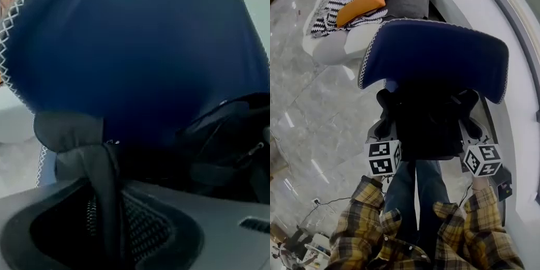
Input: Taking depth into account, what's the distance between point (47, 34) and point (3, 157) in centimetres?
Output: 70.6cm.
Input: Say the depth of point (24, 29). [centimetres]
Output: 9.9cm.
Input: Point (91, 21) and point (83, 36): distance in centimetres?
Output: 2.0cm.
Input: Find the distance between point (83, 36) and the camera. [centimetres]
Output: 14.2cm.
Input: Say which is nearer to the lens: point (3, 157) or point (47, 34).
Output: Point (47, 34).
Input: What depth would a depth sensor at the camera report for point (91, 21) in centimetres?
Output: 13.7cm.
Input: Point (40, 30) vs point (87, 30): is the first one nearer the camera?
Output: Yep.
